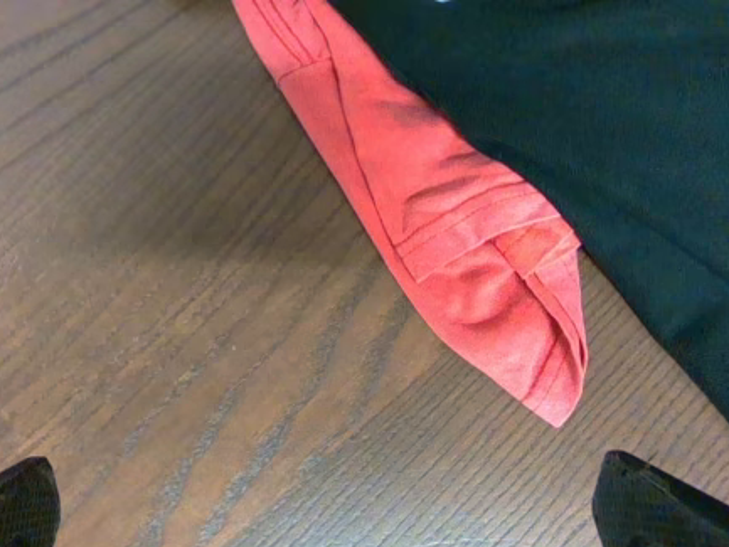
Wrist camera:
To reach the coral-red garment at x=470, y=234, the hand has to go right.
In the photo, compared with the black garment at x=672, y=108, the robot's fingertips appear lower.
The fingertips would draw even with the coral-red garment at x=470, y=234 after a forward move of 13.3 centimetres.
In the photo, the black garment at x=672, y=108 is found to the right of the gripper.
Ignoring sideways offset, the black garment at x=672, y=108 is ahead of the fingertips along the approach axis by 16.9 centimetres.
